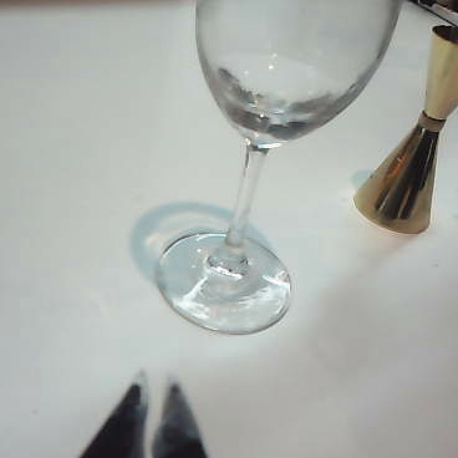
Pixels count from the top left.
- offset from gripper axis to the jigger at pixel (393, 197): right by 13 cm and down by 11 cm
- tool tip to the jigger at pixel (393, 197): 30 cm
